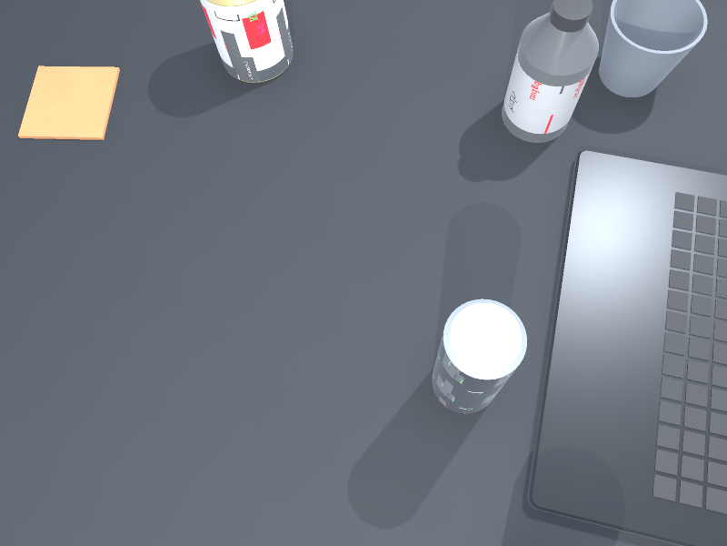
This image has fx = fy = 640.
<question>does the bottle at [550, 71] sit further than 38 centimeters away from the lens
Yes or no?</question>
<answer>Yes.</answer>
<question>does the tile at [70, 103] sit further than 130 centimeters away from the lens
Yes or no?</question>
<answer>No.</answer>
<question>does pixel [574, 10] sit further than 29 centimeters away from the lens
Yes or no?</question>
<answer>Yes.</answer>
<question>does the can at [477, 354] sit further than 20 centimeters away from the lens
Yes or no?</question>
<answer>Yes.</answer>
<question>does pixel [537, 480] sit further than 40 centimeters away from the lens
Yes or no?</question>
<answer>Yes.</answer>
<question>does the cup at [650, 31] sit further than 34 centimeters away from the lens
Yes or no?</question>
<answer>Yes.</answer>
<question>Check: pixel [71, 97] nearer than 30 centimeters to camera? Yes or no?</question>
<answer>No.</answer>
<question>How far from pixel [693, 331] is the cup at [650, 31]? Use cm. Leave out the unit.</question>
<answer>29.6</answer>
